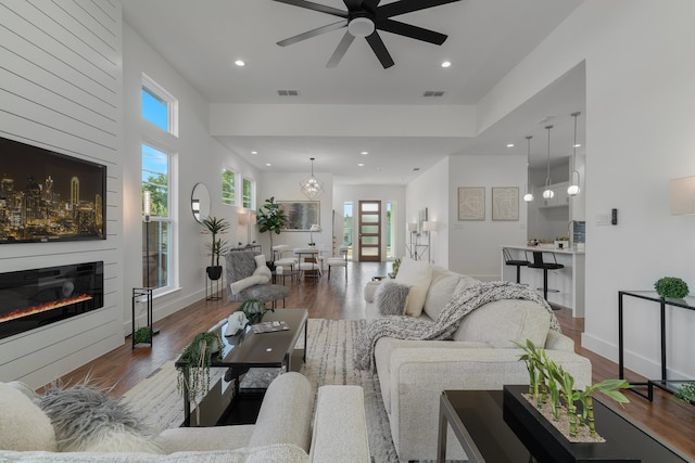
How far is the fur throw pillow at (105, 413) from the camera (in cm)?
73.3
